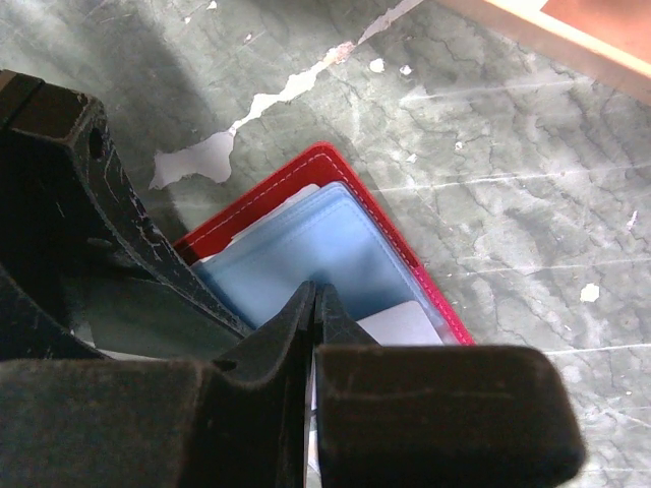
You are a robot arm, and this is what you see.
Looking at this photo, what's the depth of point (517,204)?
Answer: 0.13 meters
Is point (130,270) more distant from the camera than 0.05 meters?
Answer: yes
depth of point (514,290)
Answer: 0.15 meters
When you look at this photo, can you tell me which of the two, point (229,69) or point (26,264), is positioned farther away from the camera that took it?
Answer: point (229,69)
please estimate depth for point (622,272)
Answer: 0.14 meters
i need the depth for point (316,211)
Answer: 0.14 meters
